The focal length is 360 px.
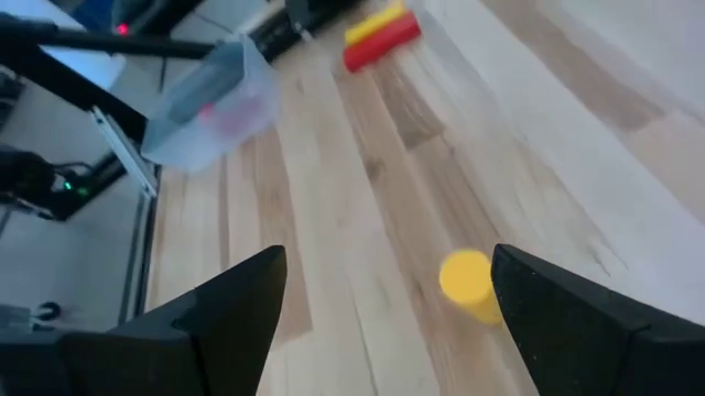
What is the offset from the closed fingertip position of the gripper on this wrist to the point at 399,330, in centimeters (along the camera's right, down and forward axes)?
(2.1, 7.6, 15.1)

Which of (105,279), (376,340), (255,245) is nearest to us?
(376,340)

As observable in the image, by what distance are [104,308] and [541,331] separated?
2.561 metres

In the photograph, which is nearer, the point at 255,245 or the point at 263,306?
the point at 263,306

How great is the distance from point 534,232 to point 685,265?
0.077 m

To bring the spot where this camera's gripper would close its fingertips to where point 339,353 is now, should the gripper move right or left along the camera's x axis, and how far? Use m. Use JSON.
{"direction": "left", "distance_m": 0.023}

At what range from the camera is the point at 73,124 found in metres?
3.370

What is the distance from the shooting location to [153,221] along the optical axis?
1.678 ft

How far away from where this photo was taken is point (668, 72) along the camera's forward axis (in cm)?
24.2

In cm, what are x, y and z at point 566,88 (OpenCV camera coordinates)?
(16.3, -8.6, 27.5)

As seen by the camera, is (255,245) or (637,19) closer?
(637,19)

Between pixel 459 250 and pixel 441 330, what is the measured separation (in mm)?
58

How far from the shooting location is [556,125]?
26.6 centimetres

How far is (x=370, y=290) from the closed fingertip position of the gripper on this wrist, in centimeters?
18.4

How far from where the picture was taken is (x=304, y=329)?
30.2 centimetres

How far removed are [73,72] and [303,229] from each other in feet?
1.357

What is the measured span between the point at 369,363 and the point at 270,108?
1.073ft

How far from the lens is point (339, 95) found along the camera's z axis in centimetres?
41.7

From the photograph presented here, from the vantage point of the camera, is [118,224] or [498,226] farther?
[118,224]

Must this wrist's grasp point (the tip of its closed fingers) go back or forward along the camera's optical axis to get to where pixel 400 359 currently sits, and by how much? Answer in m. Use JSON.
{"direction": "forward", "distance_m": 0.141}

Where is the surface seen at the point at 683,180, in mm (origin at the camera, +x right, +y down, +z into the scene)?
(195, -11, 211)

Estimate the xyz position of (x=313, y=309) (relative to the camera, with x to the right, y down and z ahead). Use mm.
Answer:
(-37, 94, 306)

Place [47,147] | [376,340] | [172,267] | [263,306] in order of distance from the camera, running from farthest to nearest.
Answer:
[47,147] > [172,267] > [376,340] > [263,306]

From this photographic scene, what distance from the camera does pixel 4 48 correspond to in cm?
43.4

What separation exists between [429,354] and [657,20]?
0.967 feet

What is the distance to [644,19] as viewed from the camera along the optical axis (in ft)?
0.877

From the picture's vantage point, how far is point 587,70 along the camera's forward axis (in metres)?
0.272
